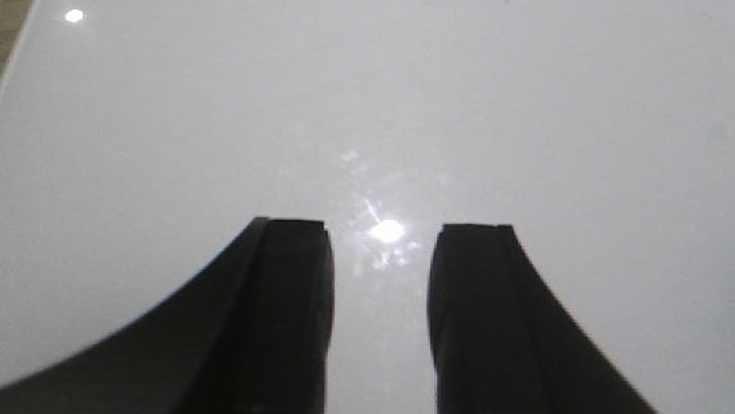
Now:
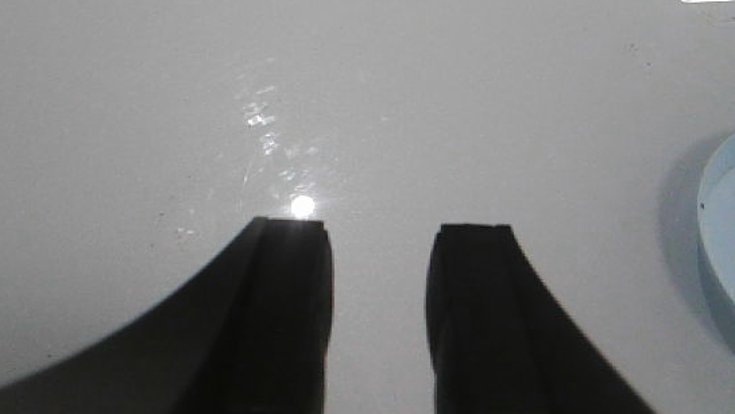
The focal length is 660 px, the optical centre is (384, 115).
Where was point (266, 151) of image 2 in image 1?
[358, 269]
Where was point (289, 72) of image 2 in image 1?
[374, 182]
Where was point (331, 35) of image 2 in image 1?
[411, 140]
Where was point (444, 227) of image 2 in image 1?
on the gripper
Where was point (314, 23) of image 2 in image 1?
[394, 128]
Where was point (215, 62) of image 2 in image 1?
[304, 177]
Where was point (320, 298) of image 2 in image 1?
on the gripper
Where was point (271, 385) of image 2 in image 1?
on the gripper
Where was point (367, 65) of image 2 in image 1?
[448, 170]
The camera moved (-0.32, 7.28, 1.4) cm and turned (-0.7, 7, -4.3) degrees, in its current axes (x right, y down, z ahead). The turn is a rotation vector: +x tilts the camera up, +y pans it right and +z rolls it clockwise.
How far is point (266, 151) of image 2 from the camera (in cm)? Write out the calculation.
Match in image 1: (358, 269)
Lens distortion: small
Without the rotation = (358, 269) rotated by (0.7, -7, 4.3) degrees = (265, 257)
Disparity in y = 257 − 151 = 106 px
Pixels from centre = 257 − 115 = 142 px
Depth = (focal length × move down − pixels from centre × move ahead) ÷ disparity = (660 × 7.28 − 142 × 1.4) ÷ 106 = (4804.8 − 198.8) ÷ 106 = 4606 ÷ 106 = 43.5 cm
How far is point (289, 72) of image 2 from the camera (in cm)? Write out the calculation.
Match in image 1: (374, 182)
Lens distortion: small
Without the rotation = (374, 182) rotated by (0.7, -7, 4.3) degrees = (288, 170)
Disparity in y = 170 − 72 = 98 px
Pixels from centre = 170 − 115 = 55 px
Depth = (focal length × move down − pixels from centre × move ahead) ÷ disparity = (660 × 7.28 − 55 × 1.4) ÷ 98 = (4804.8 − 77) ÷ 98 = 4727.8 ÷ 98 = 48.2 cm
